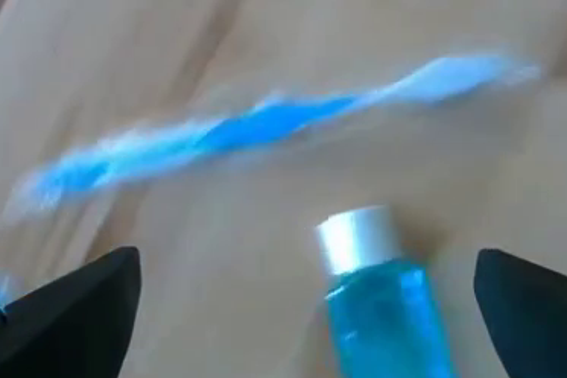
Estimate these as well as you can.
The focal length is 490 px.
[request] Suppose the picture is shown in a mirror. Does the teal white-capped tube then appear on the right?
[reply] no
[request] If the camera rolled a half turn around its lens axis, which side of the image would the teal white-capped tube be on, right or left?
[reply] left
[request] To drag a selection box from the center of the white cap at [357, 237] to the center of the teal white-capped tube in top-origin pixel coordinates, would the y displacement be positive or negative?
[reply] positive
[request] Cropping away the upper part of the picture bit by bit, which of the white cap at [357, 237] or the teal white-capped tube is the last to remain?
[reply] the teal white-capped tube
